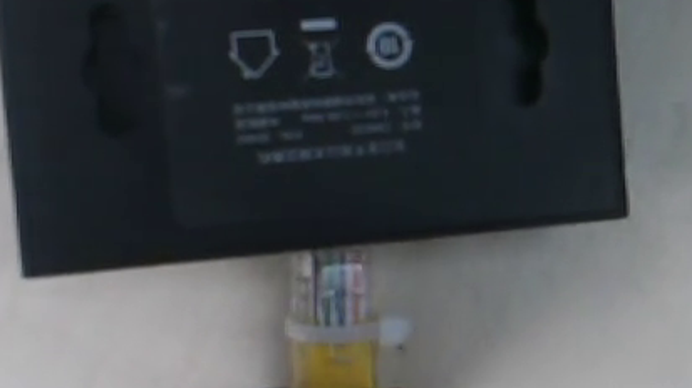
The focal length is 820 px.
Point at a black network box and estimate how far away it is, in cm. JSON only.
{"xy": [258, 59], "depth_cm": 10.2}
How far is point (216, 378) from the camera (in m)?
0.13
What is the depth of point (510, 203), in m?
0.11
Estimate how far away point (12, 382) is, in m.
0.13
